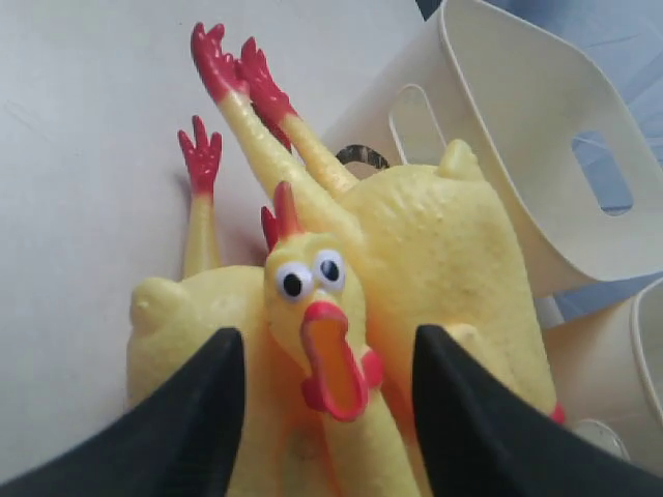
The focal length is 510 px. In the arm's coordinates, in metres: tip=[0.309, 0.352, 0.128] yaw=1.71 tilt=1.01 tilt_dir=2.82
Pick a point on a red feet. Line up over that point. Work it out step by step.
Red feet: pixel (201, 157)
Where the gripper would land: (126, 432)
Error right in the image: about 0.008 m
Error up in the image: about 0.140 m
Image right, in the arm's axes = (cos(yaw), sin(yaw)) = (cos(1.71), sin(1.71)) = (-0.139, 0.990)
Image up, in the arm's axes = (-sin(yaw), cos(yaw)) = (-0.990, -0.139)
Move = error right * image right + error up * image up = 0.008 * (-0.139, 0.990) + 0.140 * (-0.990, -0.139) = (-0.140, -0.012) m
New position = tip + move = (0.309, 0.352) + (-0.140, -0.012) = (0.169, 0.340) m
Distance to move = sqrt((-0.140)^2 + (-0.012)^2) = 0.141 m
Lined up before moving (within 0.02 m)? 0.141 >= 0.02, so no
